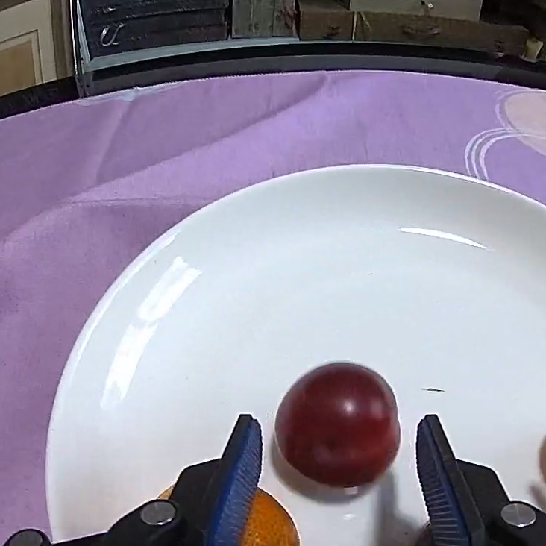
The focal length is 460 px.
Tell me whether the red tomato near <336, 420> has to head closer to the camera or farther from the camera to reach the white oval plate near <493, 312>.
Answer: farther
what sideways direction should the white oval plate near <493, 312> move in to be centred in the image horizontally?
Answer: left
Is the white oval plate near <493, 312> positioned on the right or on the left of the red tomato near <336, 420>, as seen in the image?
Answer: right
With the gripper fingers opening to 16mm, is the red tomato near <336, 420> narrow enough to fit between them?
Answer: nope
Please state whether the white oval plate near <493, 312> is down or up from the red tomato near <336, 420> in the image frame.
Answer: up
